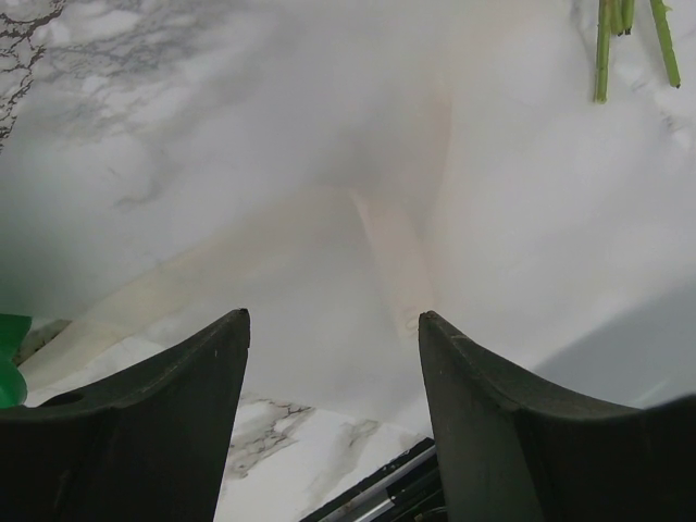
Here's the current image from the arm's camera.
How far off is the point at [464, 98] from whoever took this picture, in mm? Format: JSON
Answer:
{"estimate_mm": 217}
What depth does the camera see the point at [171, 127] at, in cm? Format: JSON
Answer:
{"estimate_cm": 19.1}
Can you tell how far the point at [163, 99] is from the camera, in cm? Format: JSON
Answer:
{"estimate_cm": 18.6}
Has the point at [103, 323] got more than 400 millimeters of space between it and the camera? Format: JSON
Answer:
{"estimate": false}
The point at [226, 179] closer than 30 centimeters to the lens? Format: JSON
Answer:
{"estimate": true}
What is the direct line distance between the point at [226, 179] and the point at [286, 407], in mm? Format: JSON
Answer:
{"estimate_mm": 151}
